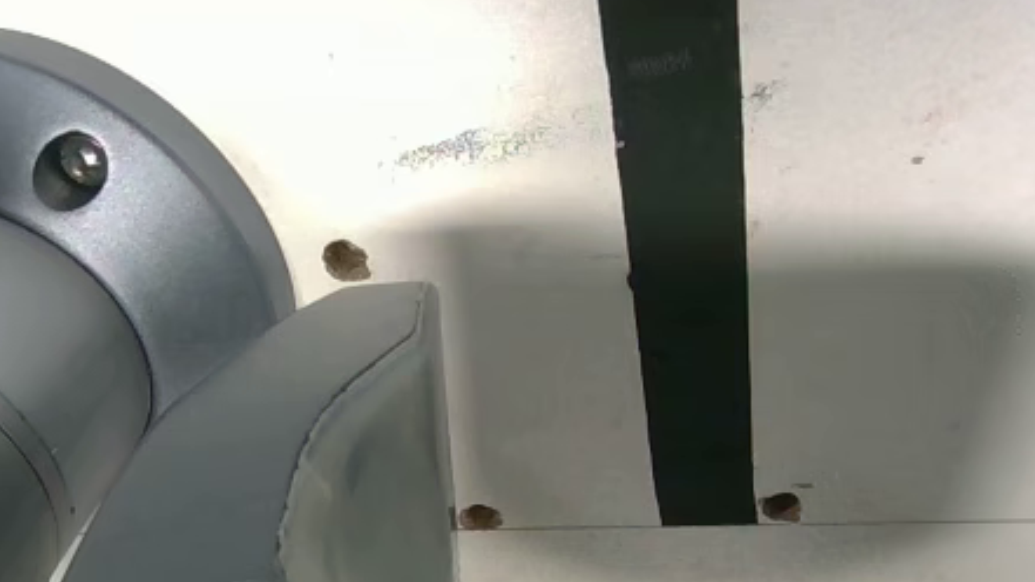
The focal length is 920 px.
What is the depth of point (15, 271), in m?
0.148
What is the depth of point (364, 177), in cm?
16.3
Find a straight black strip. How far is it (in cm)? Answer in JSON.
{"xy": [681, 165], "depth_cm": 15.1}
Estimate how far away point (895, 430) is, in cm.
17.5
